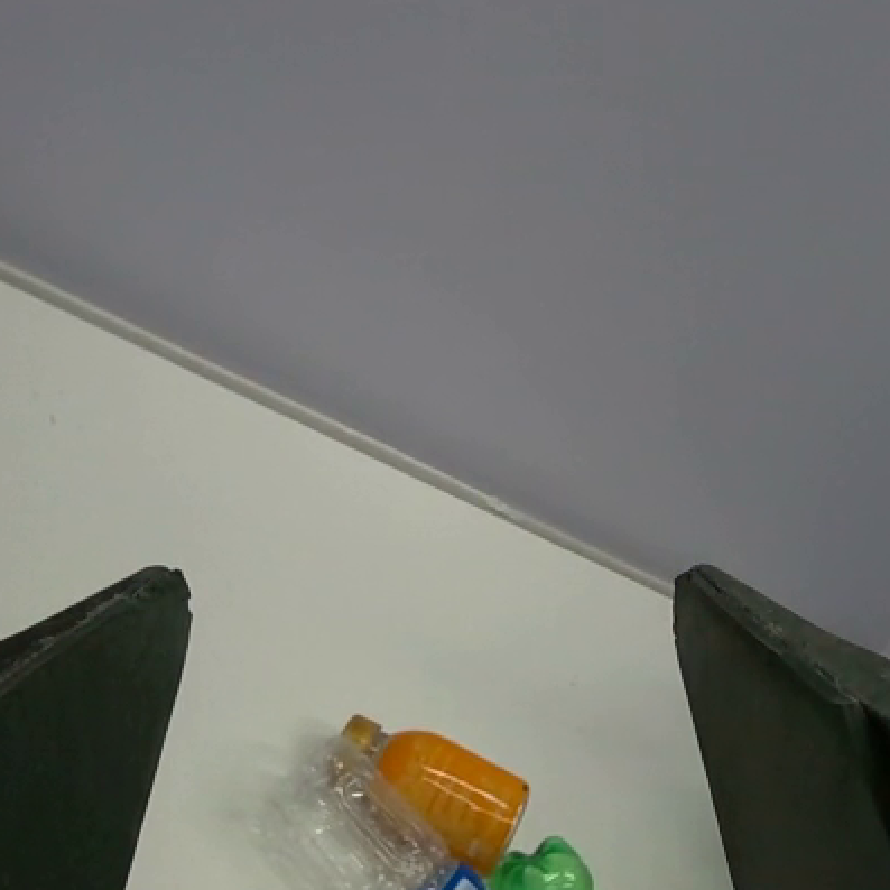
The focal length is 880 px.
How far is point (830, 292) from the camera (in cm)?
80.1
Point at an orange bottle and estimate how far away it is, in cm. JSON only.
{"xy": [467, 796], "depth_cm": 51.1}
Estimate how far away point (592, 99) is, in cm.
68.6
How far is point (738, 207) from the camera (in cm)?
74.6
